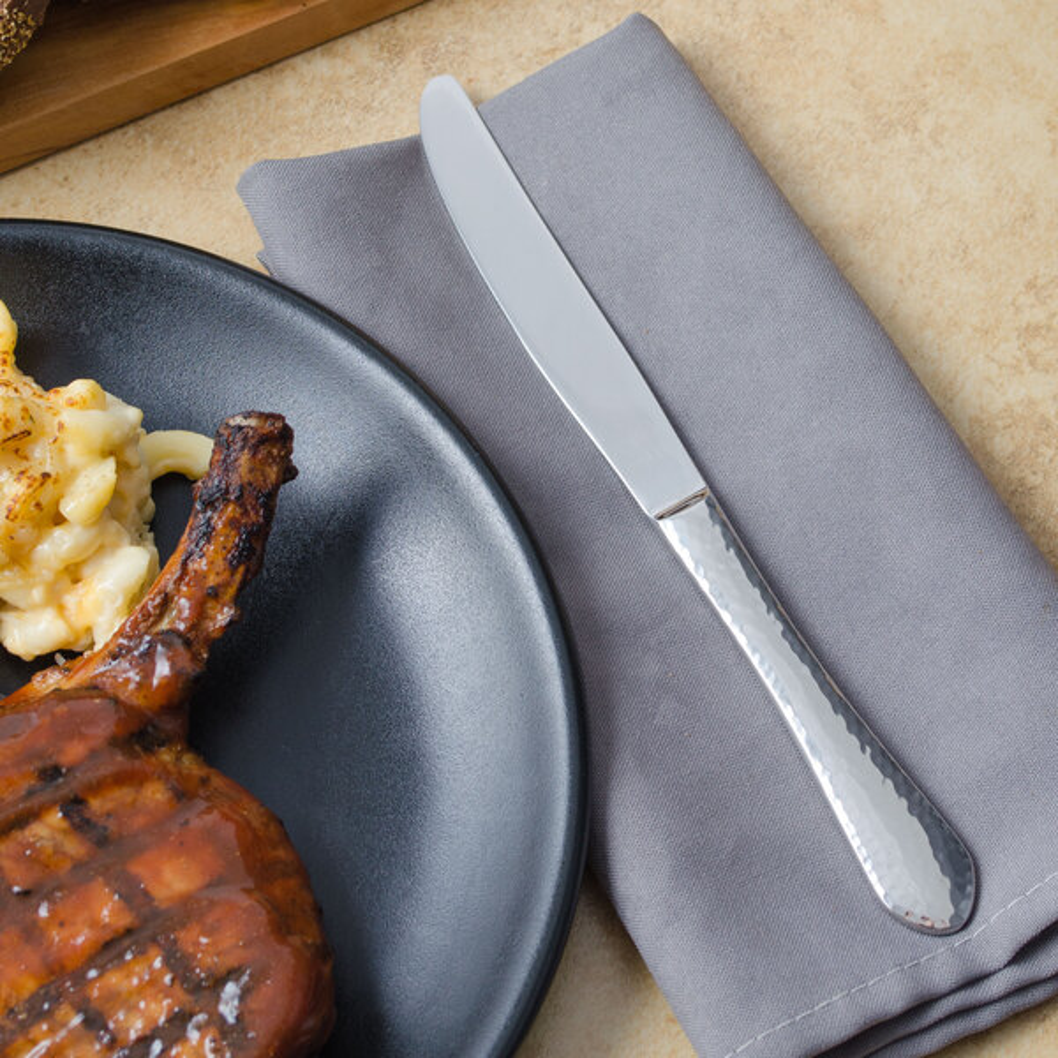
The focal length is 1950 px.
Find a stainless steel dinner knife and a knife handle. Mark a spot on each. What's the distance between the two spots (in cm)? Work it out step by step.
Stainless steel dinner knife: pixel (688, 515), depth ≈ 46.7 cm
Knife handle: pixel (831, 732), depth ≈ 44.6 cm
Gap in the image plane ≈ 5.8 cm
Depth gap = 46.7 − 44.6 = 2.1 cm
Total distance = √(gap in the image plane² + depth gap²) = √(5.8² + 2.1²) = 6.2 cm
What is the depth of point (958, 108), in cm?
52.8
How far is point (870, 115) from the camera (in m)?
0.531
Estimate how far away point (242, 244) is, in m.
0.521
